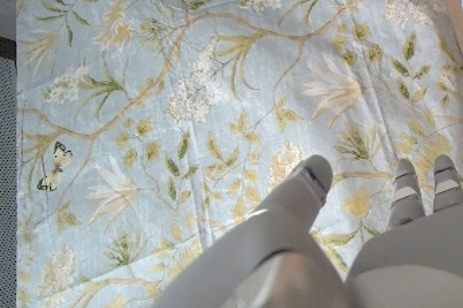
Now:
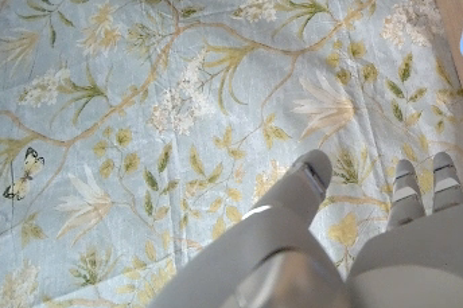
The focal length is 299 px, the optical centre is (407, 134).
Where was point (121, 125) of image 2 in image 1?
[141, 117]
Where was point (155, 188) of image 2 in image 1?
[177, 174]
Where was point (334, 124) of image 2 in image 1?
[343, 104]
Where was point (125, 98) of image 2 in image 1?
[143, 91]
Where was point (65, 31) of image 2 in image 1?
[80, 30]
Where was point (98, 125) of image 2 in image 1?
[119, 118]
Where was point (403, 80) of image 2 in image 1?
[407, 58]
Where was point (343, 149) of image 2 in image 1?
[353, 128]
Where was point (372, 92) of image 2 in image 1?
[377, 71]
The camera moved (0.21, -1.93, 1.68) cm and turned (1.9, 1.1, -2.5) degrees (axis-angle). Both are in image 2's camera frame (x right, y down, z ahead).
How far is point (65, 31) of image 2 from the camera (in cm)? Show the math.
Match in image 1: (80, 30)
Lens distortion: small, but non-square pixels can throw off triangulation
Depth by eye ~ 58.2 cm
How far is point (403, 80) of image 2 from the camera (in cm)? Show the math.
Match in image 1: (407, 58)
Lens distortion: small, but non-square pixels can throw off triangulation
Depth by eye ~ 49.6 cm
